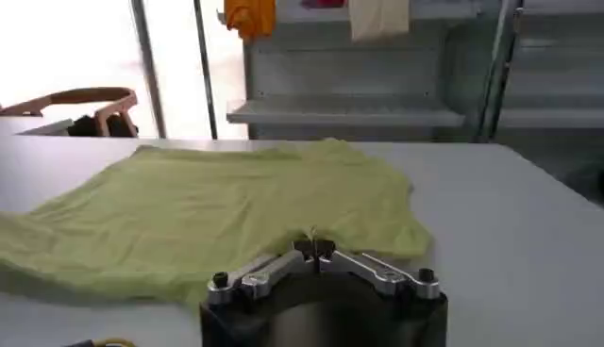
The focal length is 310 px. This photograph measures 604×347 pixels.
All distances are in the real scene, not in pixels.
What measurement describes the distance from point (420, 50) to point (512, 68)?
1.321ft

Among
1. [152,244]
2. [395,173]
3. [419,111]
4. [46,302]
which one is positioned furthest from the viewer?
[419,111]

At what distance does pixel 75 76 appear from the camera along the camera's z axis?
199.7 centimetres

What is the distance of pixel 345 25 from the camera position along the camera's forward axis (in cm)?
139.2

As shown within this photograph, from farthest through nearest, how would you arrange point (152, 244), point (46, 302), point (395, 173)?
1. point (395, 173)
2. point (152, 244)
3. point (46, 302)

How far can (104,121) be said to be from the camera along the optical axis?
4.980ft

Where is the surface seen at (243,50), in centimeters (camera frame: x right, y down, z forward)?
(-30.1, -62.8, 151.6)

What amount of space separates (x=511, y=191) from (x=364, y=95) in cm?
112.0

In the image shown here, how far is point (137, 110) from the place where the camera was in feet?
6.58

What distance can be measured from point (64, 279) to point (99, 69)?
83.56 inches

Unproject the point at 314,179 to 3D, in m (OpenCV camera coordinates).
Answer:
(0.014, 0.000, 0.505)

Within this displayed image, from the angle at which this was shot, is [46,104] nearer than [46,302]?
No

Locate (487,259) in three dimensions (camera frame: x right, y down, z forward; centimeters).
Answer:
(18.4, 8.1, 31.4)

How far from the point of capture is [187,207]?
1.407 ft

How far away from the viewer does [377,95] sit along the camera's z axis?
58.34 inches

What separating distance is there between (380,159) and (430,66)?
41.94 inches

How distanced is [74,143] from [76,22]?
1.65 meters

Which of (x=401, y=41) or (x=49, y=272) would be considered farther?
(x=401, y=41)

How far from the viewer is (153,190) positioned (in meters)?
0.48

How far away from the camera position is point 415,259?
0.32m

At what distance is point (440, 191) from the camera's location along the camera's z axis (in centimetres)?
45.3

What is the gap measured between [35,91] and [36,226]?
2.34 m

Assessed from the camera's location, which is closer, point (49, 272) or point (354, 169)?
point (49, 272)
